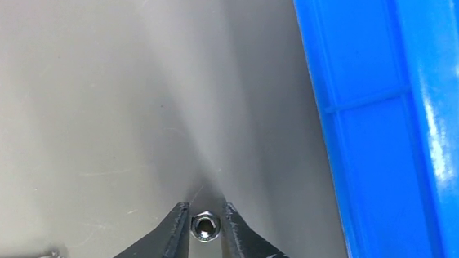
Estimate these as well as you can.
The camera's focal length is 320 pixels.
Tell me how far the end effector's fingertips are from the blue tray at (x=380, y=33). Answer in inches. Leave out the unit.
3.8
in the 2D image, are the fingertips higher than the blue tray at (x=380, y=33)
no
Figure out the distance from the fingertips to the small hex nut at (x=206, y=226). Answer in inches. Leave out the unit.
0.3
